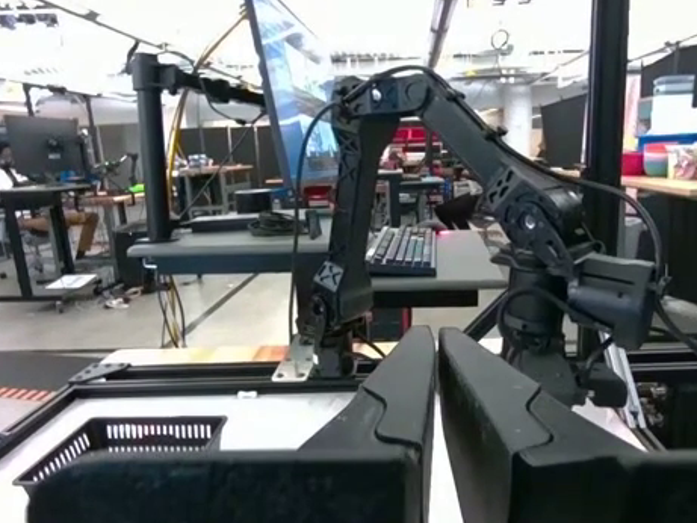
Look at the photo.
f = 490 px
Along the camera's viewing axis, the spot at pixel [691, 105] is 282 cm out.
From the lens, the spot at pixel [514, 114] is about 493 cm away.
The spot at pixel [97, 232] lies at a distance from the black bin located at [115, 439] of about 494 cm.
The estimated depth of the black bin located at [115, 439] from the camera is 55 cm.
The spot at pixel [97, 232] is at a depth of 497 cm.
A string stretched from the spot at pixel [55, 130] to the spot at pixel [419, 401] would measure 458 cm.
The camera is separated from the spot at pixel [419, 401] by 7 cm.
